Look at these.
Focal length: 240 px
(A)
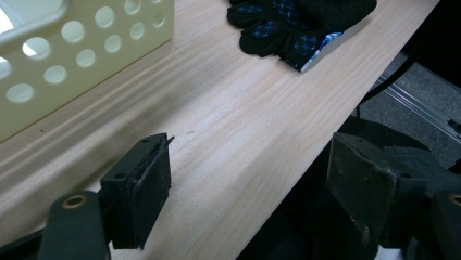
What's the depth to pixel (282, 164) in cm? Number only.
12.7
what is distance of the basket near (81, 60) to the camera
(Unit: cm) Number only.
11.0
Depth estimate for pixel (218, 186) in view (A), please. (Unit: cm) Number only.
11.6
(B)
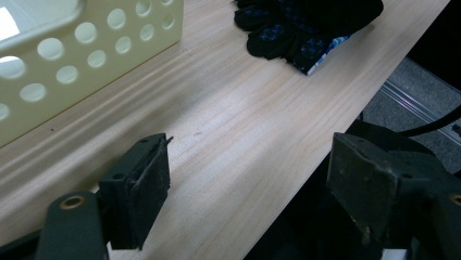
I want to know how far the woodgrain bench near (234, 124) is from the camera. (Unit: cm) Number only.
13.5
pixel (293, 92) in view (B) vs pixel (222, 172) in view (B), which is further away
pixel (293, 92) in view (B)
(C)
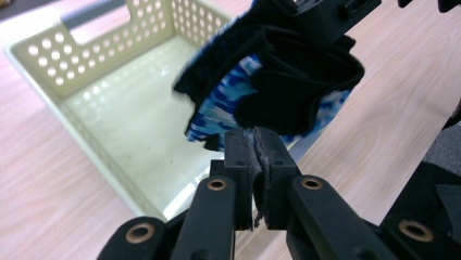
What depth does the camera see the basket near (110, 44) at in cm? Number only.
31.3
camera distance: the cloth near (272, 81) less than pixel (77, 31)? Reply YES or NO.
YES
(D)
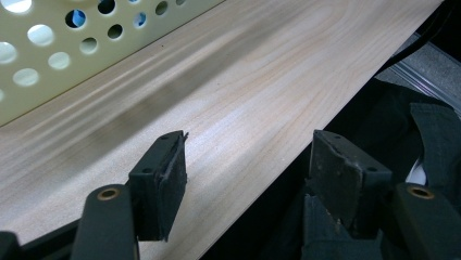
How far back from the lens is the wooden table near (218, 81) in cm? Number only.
14.5
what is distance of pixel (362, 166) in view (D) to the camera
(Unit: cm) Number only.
7.0
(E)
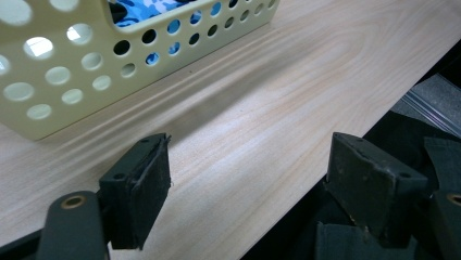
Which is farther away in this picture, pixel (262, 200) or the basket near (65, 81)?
pixel (262, 200)
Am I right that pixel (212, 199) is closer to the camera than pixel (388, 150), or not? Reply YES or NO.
YES
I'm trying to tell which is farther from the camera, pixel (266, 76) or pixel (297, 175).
pixel (266, 76)
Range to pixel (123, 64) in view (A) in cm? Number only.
13.4
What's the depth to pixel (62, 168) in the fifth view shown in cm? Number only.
11.6
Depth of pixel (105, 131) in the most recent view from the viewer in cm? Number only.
13.0
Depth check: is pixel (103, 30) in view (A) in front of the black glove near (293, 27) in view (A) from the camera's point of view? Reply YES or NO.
YES
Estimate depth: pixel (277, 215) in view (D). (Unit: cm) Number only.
20.2
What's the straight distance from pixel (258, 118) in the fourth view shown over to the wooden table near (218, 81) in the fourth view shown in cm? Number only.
3.4
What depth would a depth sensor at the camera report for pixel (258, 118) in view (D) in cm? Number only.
13.9
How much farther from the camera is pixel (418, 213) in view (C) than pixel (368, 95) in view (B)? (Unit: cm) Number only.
16.7
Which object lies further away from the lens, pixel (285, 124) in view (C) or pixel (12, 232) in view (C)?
pixel (12, 232) in view (C)
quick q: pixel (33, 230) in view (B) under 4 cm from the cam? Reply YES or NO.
NO
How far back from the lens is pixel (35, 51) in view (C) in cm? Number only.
26.1
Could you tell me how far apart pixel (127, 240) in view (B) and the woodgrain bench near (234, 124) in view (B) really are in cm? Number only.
8.3
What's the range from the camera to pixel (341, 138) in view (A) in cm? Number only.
8.8
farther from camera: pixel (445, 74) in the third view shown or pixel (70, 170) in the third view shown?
pixel (445, 74) in the third view shown
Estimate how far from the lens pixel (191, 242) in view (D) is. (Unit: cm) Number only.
10.4
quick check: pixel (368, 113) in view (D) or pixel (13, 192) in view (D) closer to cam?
pixel (13, 192) in view (D)
